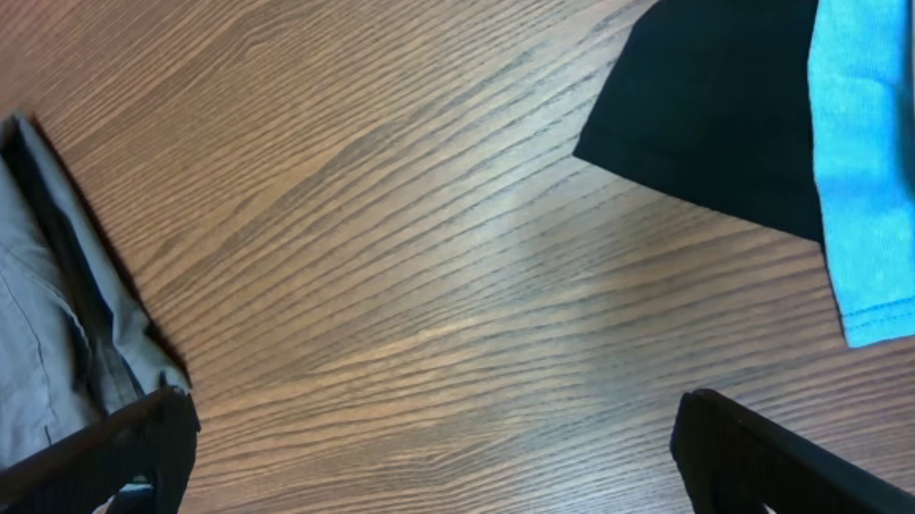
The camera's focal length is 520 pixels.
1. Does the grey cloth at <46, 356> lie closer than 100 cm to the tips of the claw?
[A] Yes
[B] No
A
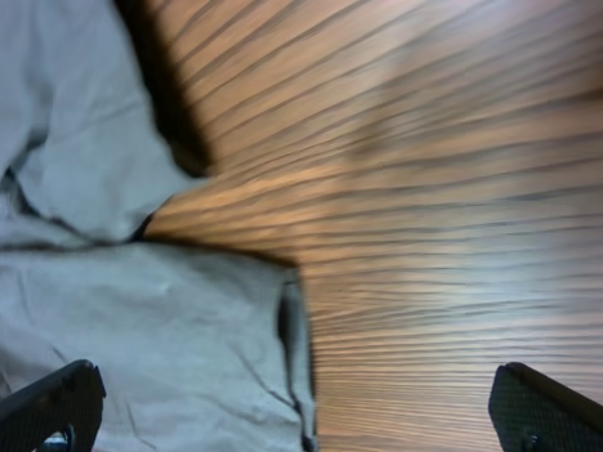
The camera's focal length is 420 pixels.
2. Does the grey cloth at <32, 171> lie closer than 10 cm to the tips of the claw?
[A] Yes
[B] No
B
